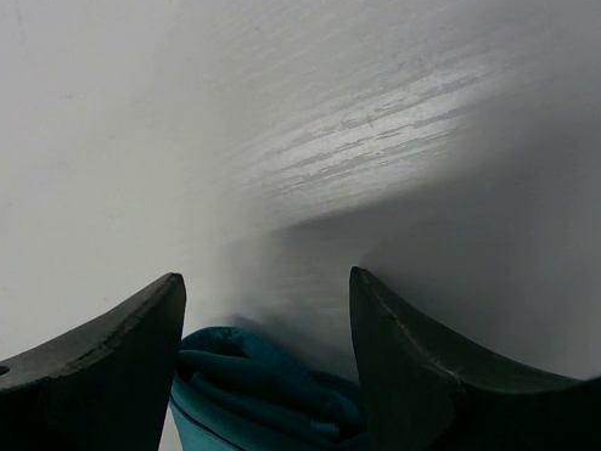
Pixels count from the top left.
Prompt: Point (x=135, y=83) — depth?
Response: 17.4cm

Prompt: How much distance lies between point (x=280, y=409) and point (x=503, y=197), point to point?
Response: 10.0cm

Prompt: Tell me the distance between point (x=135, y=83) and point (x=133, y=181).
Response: 3.9cm

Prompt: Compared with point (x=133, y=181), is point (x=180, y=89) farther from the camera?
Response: No

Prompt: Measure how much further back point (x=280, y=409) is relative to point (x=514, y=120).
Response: 5.0cm

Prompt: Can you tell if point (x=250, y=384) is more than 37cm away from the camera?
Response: No

